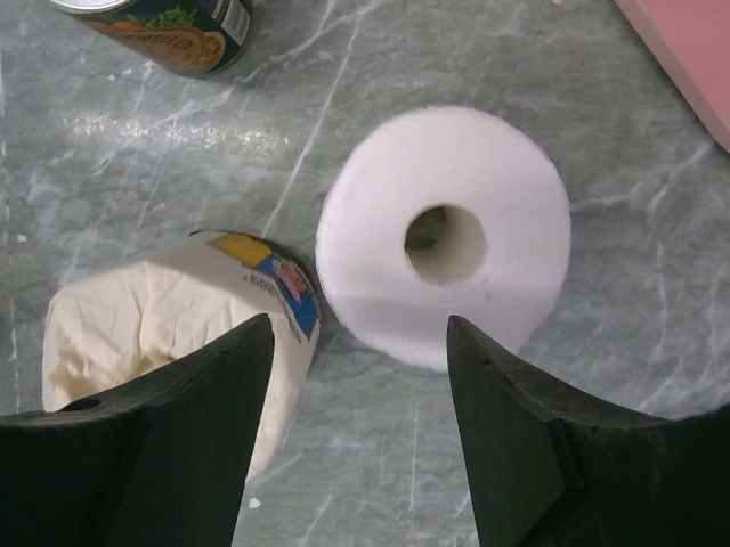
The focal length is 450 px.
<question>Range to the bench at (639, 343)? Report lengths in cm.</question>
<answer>30.6 cm</answer>
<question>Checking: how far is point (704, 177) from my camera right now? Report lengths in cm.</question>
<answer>28.4 cm</answer>
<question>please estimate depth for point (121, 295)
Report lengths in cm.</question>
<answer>18.5 cm</answer>
